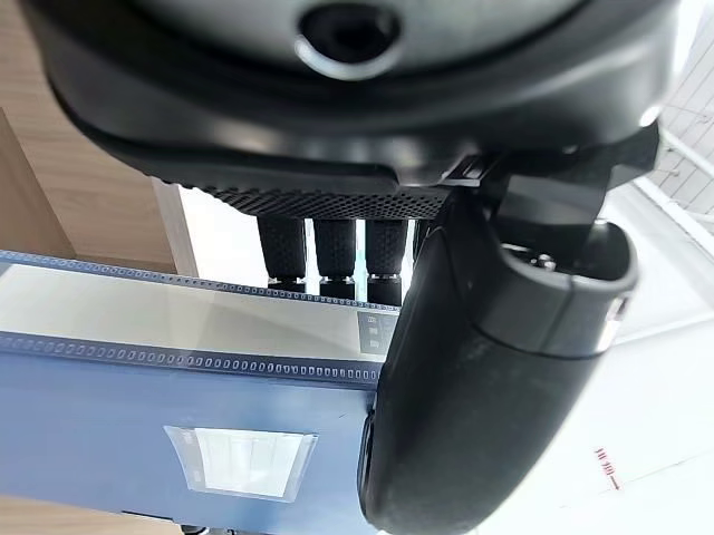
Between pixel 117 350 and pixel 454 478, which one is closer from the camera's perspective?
pixel 454 478

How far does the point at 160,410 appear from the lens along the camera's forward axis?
0.116 meters

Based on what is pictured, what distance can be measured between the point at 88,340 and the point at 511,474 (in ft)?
0.401

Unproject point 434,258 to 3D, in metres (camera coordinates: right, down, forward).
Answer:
(0.012, -0.004, 0.066)

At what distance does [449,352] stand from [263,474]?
0.118 metres

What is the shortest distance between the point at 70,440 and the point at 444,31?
181mm

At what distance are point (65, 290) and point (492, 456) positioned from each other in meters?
0.136

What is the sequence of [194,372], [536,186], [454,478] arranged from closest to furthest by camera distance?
[536,186] → [454,478] → [194,372]

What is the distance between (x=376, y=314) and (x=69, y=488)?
0.167m

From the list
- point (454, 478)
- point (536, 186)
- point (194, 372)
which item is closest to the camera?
point (536, 186)

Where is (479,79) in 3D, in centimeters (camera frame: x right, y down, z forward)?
(1.4, -2.7, 4.5)

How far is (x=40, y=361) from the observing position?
10.0 cm

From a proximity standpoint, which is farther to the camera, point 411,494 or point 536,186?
point 411,494

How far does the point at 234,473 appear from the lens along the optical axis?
14.1cm

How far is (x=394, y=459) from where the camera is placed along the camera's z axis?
83 mm

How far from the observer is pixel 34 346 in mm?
100

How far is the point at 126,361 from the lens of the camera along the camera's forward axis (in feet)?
0.332

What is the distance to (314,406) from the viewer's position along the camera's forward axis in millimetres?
110

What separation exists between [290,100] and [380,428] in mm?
77

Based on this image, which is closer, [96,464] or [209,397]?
[209,397]

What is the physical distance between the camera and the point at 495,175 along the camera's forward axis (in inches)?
2.25

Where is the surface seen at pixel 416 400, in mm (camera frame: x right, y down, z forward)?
(10, 26, 74)

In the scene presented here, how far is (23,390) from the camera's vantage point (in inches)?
4.35
